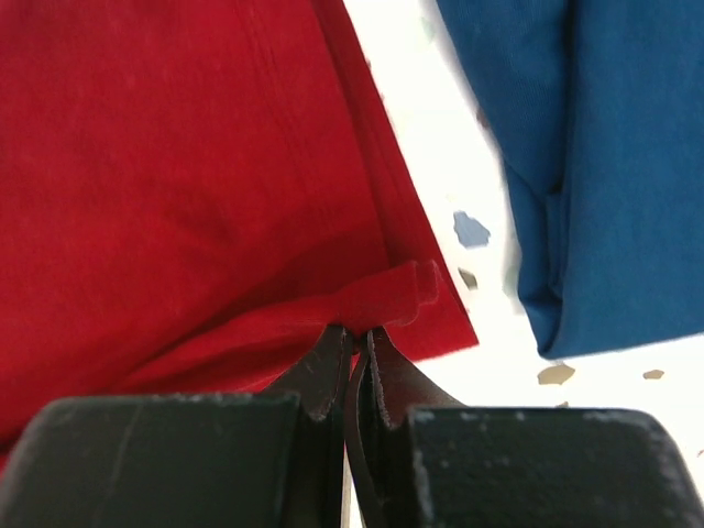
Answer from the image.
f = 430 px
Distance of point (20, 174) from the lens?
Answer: It's about 15.1 cm away.
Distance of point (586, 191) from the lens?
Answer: It's about 14.2 cm away.
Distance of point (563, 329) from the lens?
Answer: It's about 16.8 cm away.
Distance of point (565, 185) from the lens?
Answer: It's about 15.3 cm away.
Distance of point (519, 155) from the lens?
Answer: It's about 16.0 cm away.
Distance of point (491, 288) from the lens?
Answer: It's about 20.0 cm away.
